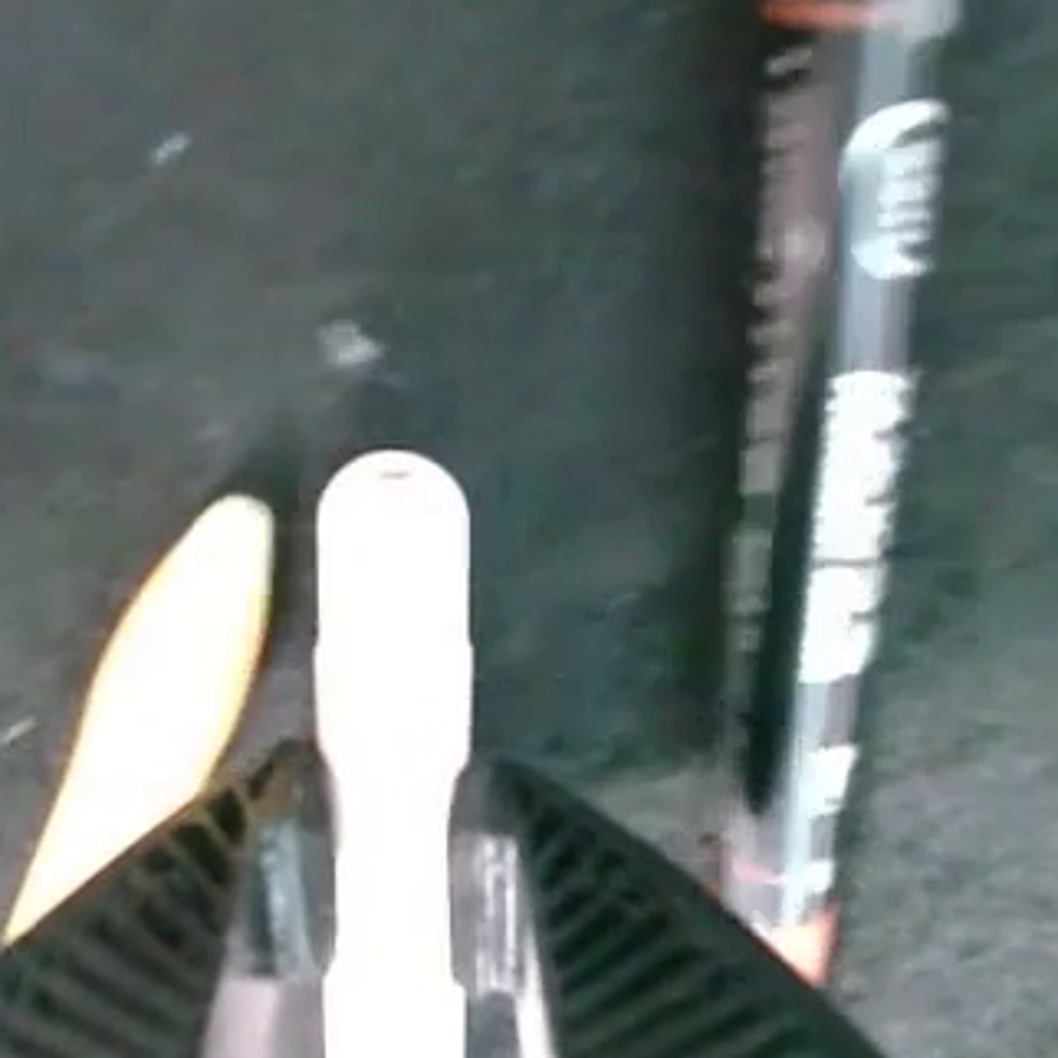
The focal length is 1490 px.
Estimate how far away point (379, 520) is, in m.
0.128
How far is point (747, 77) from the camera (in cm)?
11.3
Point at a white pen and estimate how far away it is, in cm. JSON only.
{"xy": [395, 586], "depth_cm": 13.0}
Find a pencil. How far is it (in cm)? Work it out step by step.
Position in the image: (156, 708)
Opposite edges: (84, 703), (224, 752)
Span in pixels = √((224 − 84)² + (752 − 703)²) = 148 px
Real span ≈ 1.3 cm
Distance from the camera = focal length × real span ÷ span in pixels = 1490 × 1.3 ÷ 148 = 13.1 cm
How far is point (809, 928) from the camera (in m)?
0.136
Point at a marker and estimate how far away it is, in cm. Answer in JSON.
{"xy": [846, 435], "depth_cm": 11.4}
